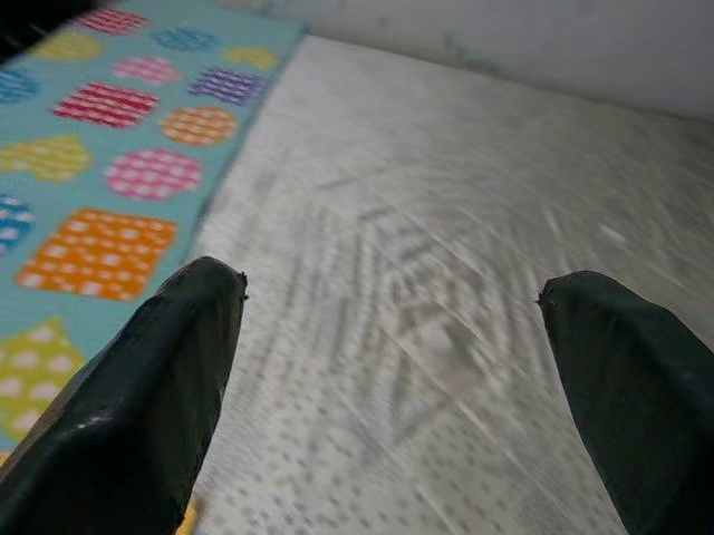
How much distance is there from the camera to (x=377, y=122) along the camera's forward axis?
916 millimetres

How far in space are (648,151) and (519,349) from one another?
0.811m

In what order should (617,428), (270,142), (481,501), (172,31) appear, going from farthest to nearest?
(172,31), (270,142), (481,501), (617,428)

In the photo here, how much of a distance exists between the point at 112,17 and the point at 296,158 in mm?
633

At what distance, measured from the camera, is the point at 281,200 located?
2.218ft

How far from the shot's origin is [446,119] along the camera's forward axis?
0.985 m

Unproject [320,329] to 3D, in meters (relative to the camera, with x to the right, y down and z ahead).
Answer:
(-0.039, 0.075, 0.518)

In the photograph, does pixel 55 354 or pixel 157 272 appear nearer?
pixel 55 354

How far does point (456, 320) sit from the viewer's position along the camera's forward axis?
566 millimetres

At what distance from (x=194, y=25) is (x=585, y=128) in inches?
37.94

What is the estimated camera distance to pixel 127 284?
511mm

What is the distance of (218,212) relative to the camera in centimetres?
63.2

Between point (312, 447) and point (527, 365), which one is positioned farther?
point (527, 365)

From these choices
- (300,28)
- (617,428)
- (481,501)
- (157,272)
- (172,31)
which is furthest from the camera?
(300,28)

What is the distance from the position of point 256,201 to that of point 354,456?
1.279ft

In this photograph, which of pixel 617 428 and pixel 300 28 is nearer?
pixel 617 428

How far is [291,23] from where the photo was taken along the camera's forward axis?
3.954ft

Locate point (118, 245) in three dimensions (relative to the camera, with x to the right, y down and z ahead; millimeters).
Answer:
(-285, -21, 550)

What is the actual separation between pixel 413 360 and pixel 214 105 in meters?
0.608

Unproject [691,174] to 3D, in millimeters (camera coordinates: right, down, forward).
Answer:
(753, -198, 1020)

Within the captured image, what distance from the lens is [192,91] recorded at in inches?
33.60

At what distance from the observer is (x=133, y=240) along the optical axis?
56.1 cm

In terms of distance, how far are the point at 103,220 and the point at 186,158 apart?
175 mm
